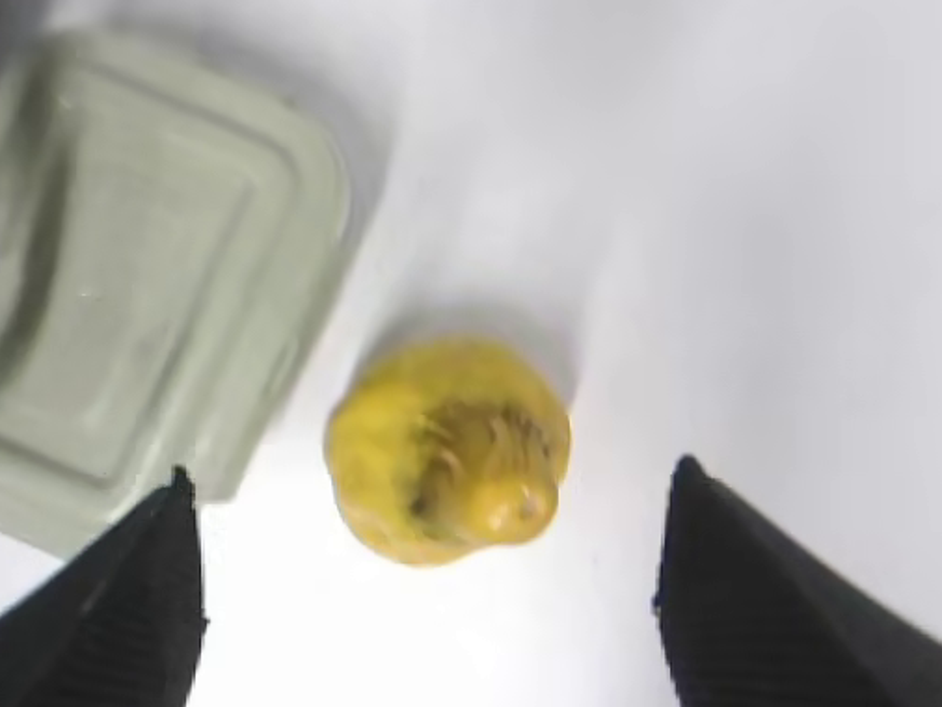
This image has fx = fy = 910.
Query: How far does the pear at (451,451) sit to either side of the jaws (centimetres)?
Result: right by 0.8
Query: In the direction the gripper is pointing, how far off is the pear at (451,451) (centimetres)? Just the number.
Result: 12.4
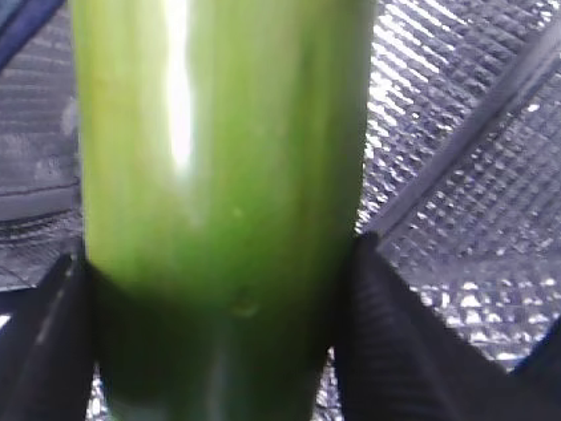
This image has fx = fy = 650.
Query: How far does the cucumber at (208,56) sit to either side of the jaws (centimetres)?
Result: left by 0.1
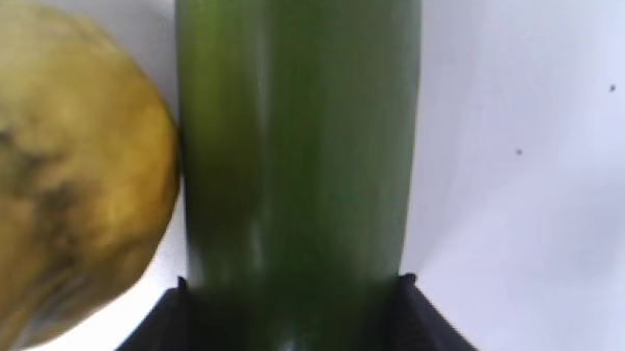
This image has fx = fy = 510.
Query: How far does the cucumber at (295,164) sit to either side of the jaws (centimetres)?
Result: right by 0.1
